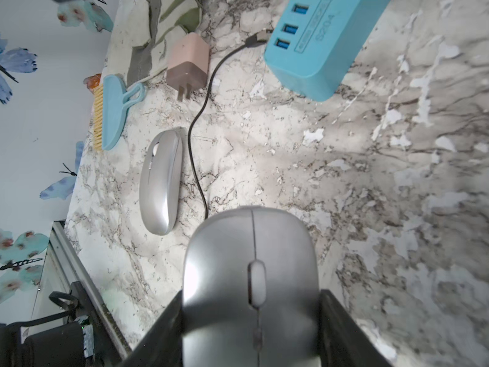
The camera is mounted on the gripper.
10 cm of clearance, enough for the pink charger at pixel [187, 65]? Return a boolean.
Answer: true
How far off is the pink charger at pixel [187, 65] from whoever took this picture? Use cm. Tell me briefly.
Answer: The camera is separated from the pink charger at pixel [187, 65] by 20.9 cm.
